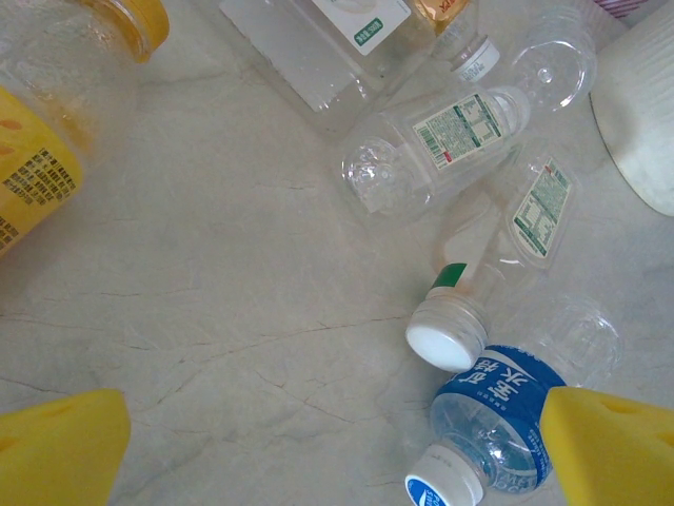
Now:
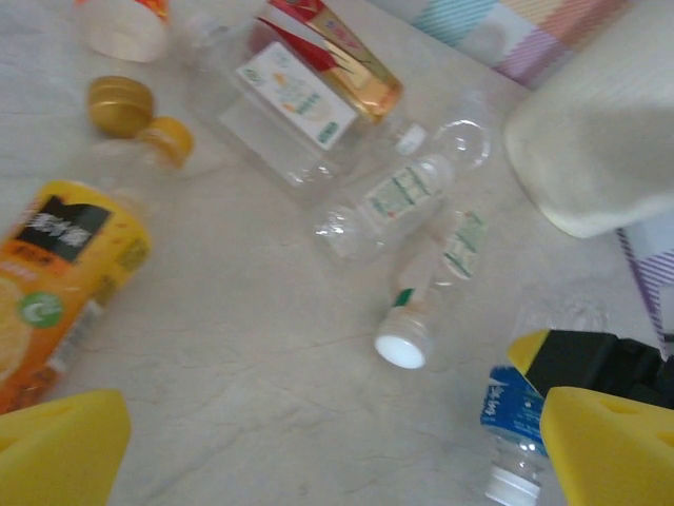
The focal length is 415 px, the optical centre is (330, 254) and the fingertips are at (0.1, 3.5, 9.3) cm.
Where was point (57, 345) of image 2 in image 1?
out of view
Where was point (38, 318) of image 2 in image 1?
out of view
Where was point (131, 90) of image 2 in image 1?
out of view
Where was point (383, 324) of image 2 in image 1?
[420, 308]
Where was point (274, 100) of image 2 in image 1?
out of view
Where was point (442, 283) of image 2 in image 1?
[508, 260]
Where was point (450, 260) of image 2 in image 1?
[521, 229]
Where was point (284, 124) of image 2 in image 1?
[309, 13]
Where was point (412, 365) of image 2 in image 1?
[453, 367]
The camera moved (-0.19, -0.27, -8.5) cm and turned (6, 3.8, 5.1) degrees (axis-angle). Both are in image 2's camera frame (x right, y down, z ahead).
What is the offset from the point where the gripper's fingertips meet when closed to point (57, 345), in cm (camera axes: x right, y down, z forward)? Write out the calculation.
Same point in image 1: out of view, so can't triangulate
Depth by eye ≈ 17.8 cm
Right of the camera ≈ -11.9 cm
Down from the camera ≈ 4.0 cm
From the fingertips = (right, down, depth) − fingertips = (-11.9, 4.0, 17.8) − (0.1, 3.5, 9.3) = (-12.0, 0.5, 8.5) cm
Would the fingertips close on that exact spot? no
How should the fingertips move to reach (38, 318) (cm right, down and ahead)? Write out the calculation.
Same point in image 1: out of view, so can't triangulate
Depth by eye ≈ 17.2 cm
Right of the camera ≈ -12.3 cm
Down from the camera ≈ 2.7 cm
From the fingertips = (right, down, depth) − fingertips = (-12.3, 2.7, 17.2) − (0.1, 3.5, 9.3) = (-12.4, -0.8, 7.9) cm
Would the fingertips close on that exact spot? no
